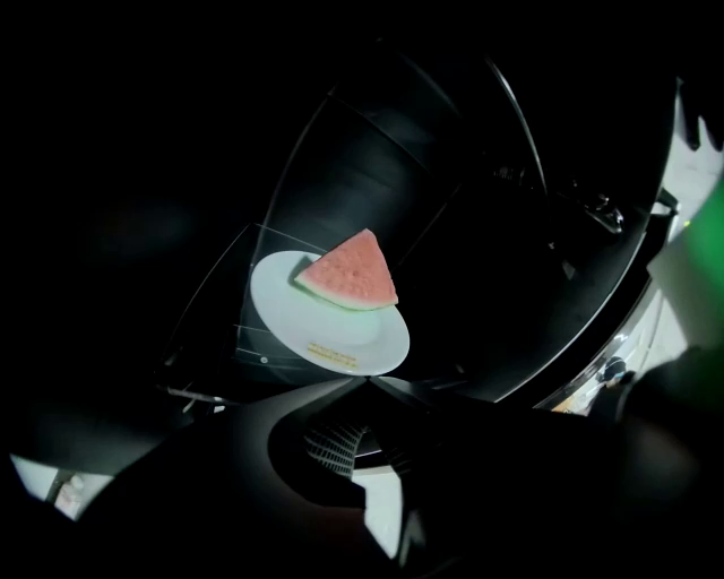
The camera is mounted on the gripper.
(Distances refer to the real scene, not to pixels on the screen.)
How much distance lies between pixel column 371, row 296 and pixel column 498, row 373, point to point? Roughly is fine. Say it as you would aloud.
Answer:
Twenty-one centimetres.
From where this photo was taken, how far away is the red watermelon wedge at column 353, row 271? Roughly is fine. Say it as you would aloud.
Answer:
Fourteen centimetres.
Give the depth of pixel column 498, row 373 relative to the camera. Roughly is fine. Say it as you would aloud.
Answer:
Eighteen centimetres.
